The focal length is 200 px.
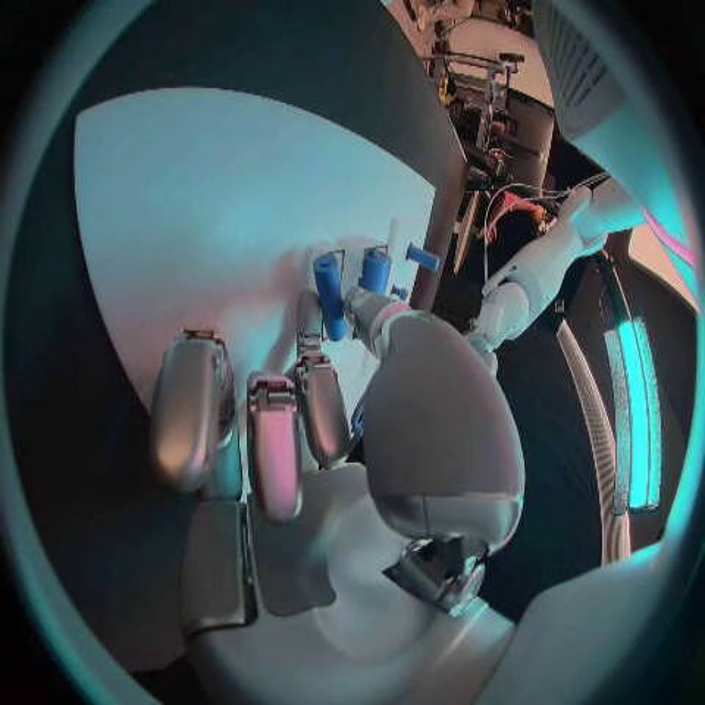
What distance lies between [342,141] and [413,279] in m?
0.274

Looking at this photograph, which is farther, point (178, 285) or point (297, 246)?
point (297, 246)

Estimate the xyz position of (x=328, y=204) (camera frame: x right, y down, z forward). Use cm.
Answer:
(-1.3, -7.6, 11.6)

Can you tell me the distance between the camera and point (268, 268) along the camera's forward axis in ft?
0.324

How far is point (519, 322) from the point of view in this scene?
29.5 centimetres

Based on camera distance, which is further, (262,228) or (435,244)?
(435,244)

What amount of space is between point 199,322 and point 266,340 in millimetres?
45

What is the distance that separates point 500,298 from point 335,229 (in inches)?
13.77

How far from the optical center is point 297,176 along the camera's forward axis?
0.294ft

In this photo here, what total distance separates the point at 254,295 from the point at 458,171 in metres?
0.572

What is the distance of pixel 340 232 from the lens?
136mm

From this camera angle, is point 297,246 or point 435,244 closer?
point 297,246

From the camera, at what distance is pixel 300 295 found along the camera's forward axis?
12.8 cm

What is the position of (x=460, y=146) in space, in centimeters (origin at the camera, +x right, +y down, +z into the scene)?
(27.4, -40.2, 34.0)

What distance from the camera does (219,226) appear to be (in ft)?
0.225

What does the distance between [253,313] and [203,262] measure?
0.122 ft

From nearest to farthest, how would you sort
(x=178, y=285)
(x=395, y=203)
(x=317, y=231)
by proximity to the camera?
(x=178, y=285) → (x=317, y=231) → (x=395, y=203)

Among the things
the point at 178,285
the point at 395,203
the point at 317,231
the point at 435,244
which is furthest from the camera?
the point at 435,244

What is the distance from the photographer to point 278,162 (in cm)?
7.8

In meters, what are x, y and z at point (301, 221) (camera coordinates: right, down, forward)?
(-0.027, -0.061, 0.105)

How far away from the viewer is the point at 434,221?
13.18 inches

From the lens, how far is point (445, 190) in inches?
13.26

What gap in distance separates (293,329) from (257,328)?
29 millimetres
